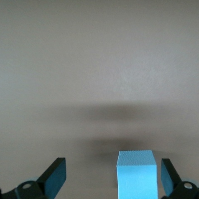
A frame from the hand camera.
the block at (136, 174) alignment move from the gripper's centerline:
right 2.8 centimetres and down 5.2 centimetres
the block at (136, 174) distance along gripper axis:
6.9 centimetres
